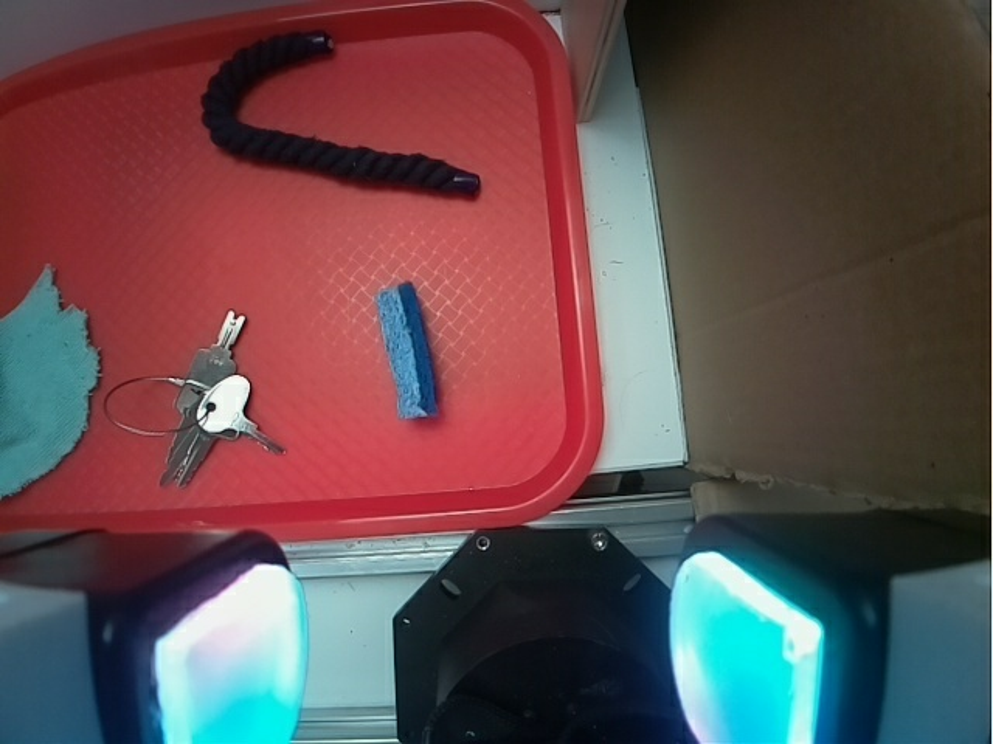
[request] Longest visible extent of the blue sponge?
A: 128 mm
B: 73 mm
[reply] B
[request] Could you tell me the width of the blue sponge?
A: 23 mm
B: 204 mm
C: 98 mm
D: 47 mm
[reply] A
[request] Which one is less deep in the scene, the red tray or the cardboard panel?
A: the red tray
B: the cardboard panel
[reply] B
